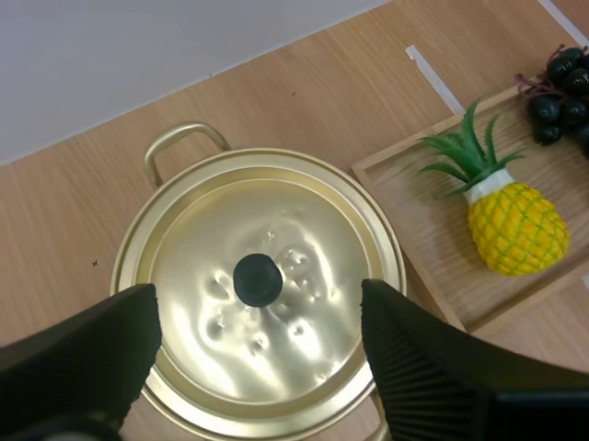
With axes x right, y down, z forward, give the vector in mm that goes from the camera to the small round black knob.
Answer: (-23, 28, 185)
